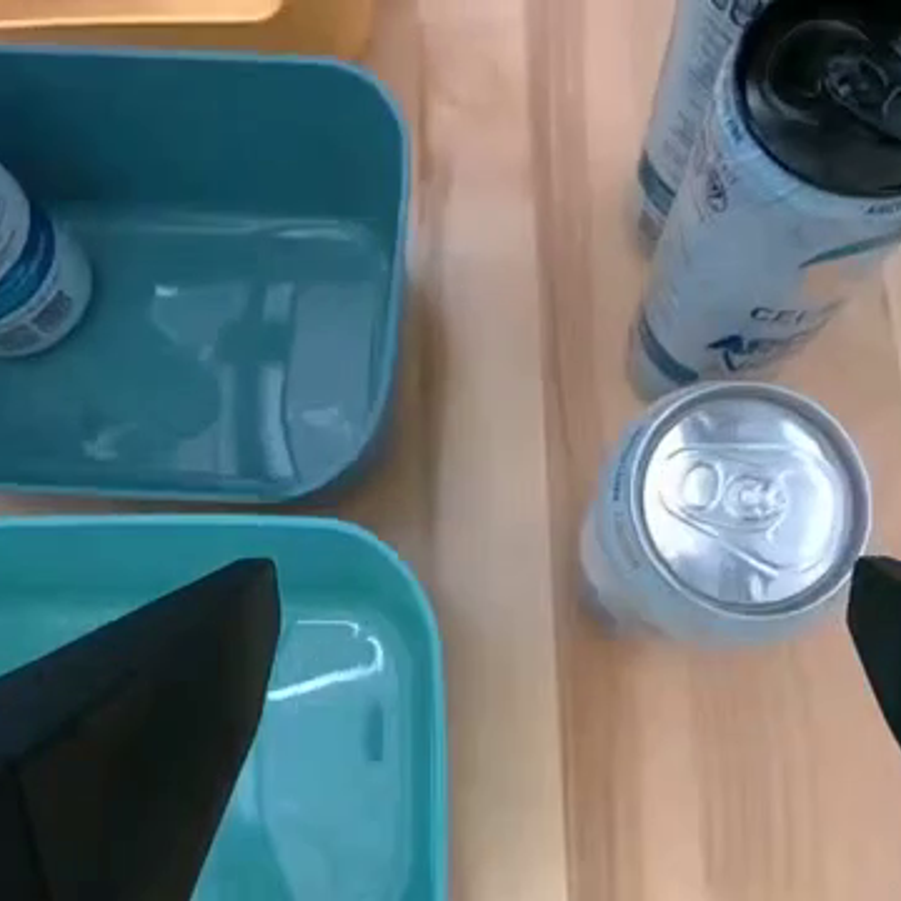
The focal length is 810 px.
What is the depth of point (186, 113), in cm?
27.8
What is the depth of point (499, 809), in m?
0.28
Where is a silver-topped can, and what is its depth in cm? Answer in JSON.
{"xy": [737, 501], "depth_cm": 18.0}
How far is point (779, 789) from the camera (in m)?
0.28
